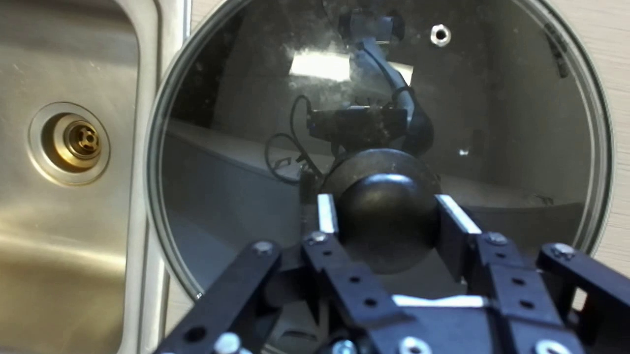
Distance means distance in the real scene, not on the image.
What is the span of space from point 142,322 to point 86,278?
0.21 m

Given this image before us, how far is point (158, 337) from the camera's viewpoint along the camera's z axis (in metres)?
0.37

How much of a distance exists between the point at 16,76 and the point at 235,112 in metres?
0.46

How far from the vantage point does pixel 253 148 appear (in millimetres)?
197

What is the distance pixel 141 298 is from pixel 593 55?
17.58 inches

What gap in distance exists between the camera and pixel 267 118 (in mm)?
193

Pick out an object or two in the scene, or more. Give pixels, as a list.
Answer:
- round silver-rimmed glass lid (379,123)

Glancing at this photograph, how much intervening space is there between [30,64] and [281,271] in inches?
21.18

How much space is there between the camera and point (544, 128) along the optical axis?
7.61 inches

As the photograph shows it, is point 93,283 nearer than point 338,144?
No

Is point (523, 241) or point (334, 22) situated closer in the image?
point (334, 22)

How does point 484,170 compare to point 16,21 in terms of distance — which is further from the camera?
point 16,21

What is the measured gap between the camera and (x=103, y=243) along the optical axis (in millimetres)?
527

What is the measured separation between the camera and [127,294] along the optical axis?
1.166 feet

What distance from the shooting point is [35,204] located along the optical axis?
52.6 cm

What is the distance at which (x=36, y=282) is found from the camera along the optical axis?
0.49 meters

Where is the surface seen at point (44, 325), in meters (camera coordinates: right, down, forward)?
(-0.326, 0.177, 0.434)

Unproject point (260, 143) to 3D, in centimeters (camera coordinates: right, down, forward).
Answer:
(-3.0, -1.9, 19.6)
